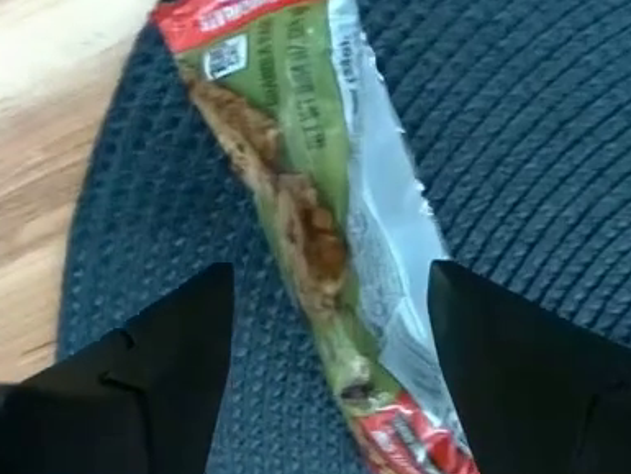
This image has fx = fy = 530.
the green-and-red-wrapped bar at 300,176 forward offset from the gripper tips along the approach axis:
0.5 centimeters.
lateral and vertical end effector move to the green-and-red-wrapped bar at 300,176:
Left 0.8 centimeters and up 2.2 centimeters.
